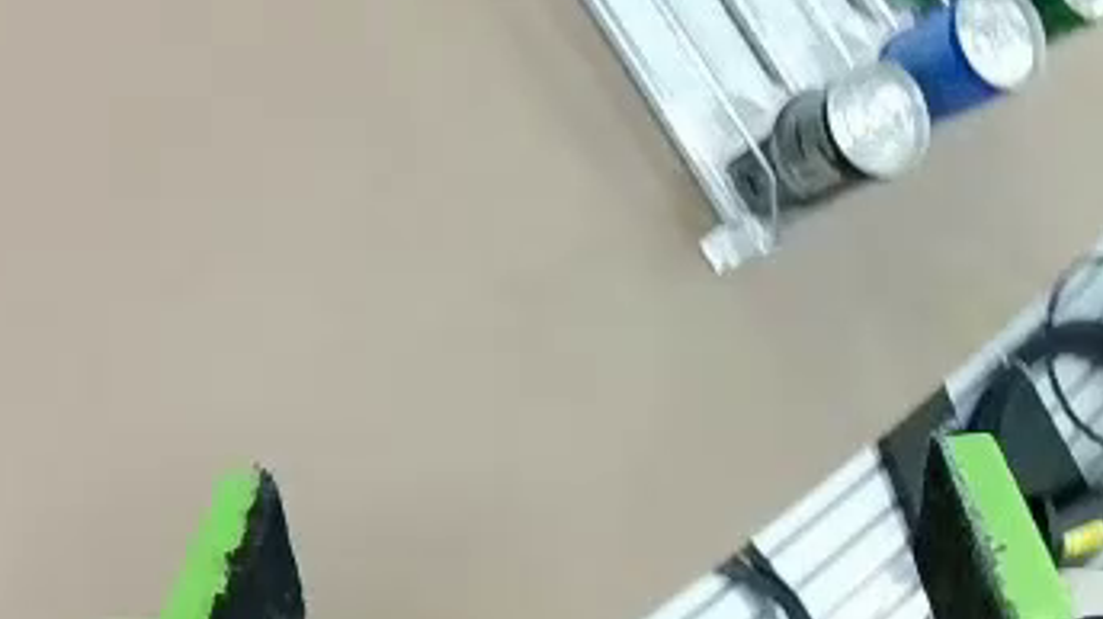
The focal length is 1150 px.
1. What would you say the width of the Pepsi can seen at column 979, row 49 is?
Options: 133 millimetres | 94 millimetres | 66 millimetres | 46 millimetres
46 millimetres
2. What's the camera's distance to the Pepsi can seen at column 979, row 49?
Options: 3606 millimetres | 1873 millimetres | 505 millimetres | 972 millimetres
505 millimetres
